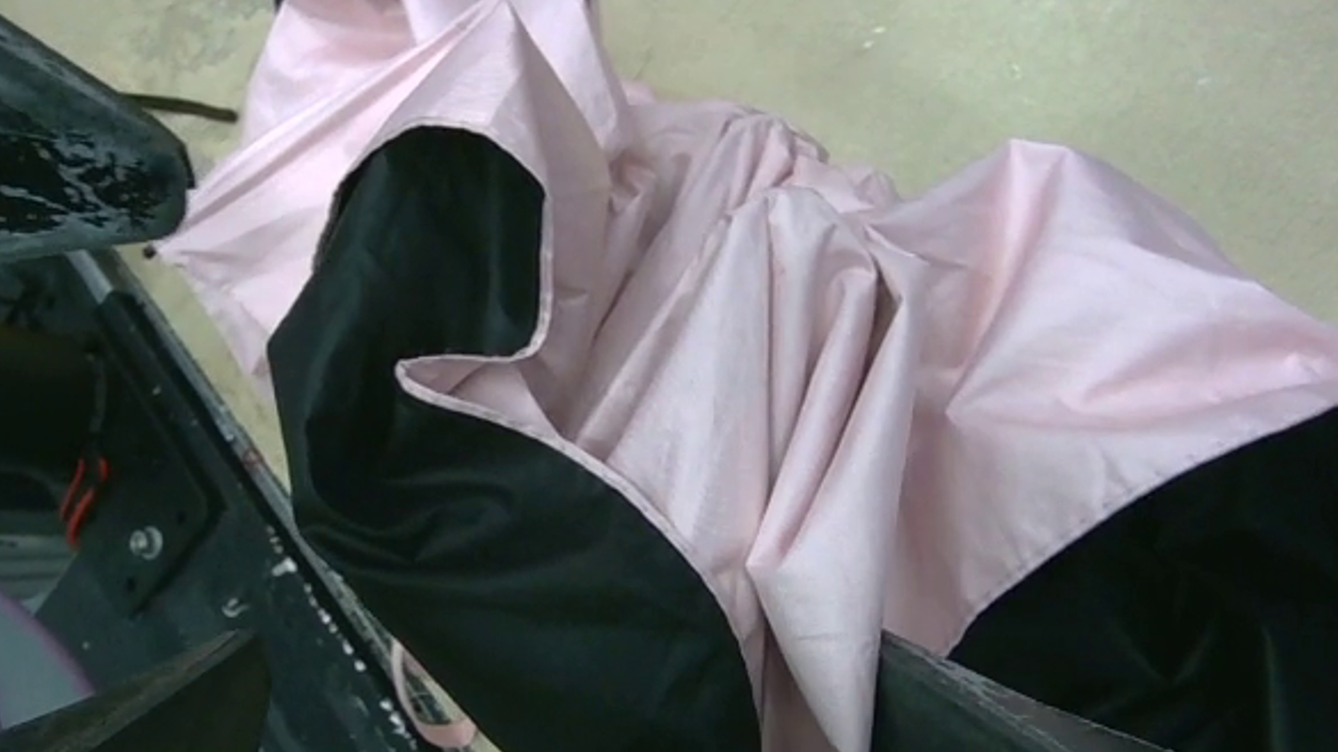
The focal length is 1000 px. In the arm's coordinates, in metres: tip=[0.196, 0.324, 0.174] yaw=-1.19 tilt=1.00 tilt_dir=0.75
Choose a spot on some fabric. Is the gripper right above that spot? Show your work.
Fabric: pixel (719, 403)
Going straight down, the gripper lands at: (548, 636)
Gap right in the image: about 0.025 m
Gap up in the image: about 0.033 m
Image right, in the arm's axes = (cos(yaw), sin(yaw)) = (cos(-1.19), sin(-1.19)) = (0.372, -0.928)
Image up, in the arm's axes = (-sin(yaw), cos(yaw)) = (0.928, 0.372)
Move = gap right * image right + gap up * image up = 0.025 * (0.372, -0.928) + 0.033 * (0.928, 0.372) = (0.040, -0.011) m
New position = tip + move = (0.196, 0.324) + (0.040, -0.011) = (0.236, 0.313) m
Length of the move = sqrt(0.040^2 + (-0.011)^2) = 0.041 m
Lined up (within 0.02 m)? 0.041 >= 0.02, so no
